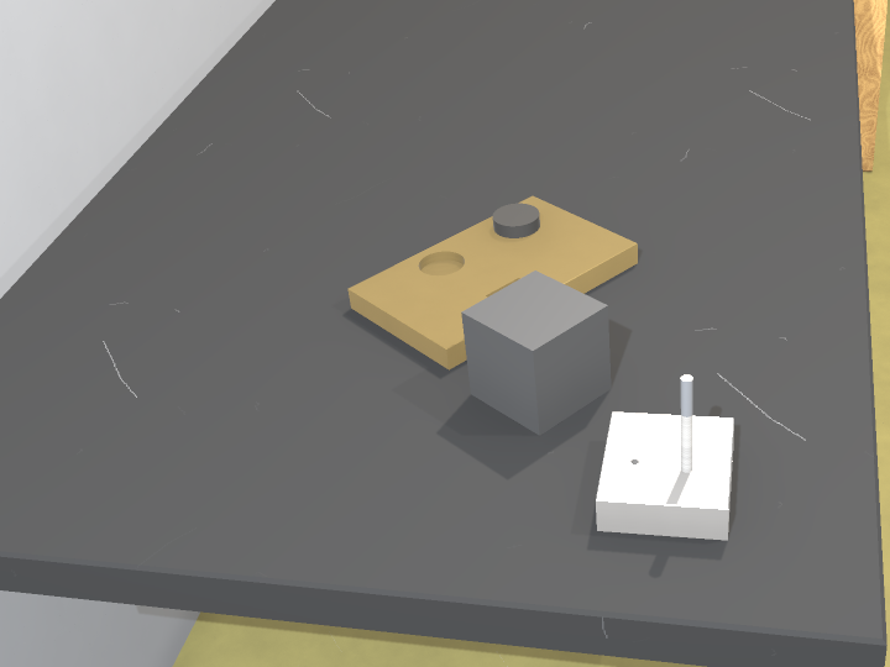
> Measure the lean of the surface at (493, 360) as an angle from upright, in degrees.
0 deg.
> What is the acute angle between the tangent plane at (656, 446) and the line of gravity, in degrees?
90 deg.
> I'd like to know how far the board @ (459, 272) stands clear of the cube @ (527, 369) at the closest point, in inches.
1 inch.
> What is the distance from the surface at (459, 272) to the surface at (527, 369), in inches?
6 inches.
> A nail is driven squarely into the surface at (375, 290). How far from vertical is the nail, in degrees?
0 deg.
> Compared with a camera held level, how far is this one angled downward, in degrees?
34 deg.
